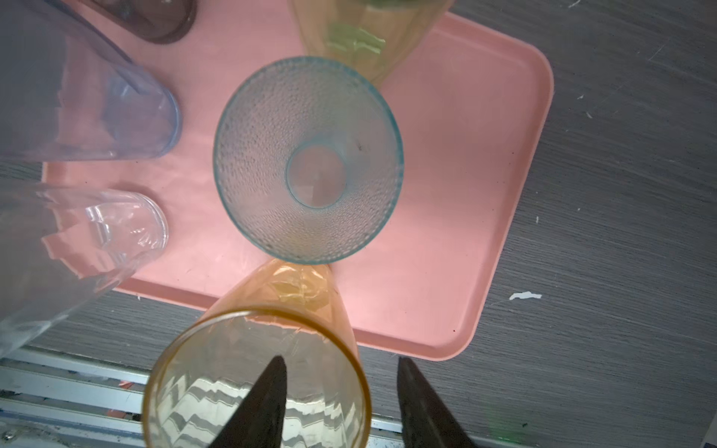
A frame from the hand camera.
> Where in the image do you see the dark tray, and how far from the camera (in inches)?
no dark tray in this image
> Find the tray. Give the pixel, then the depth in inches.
465,193, 9 in
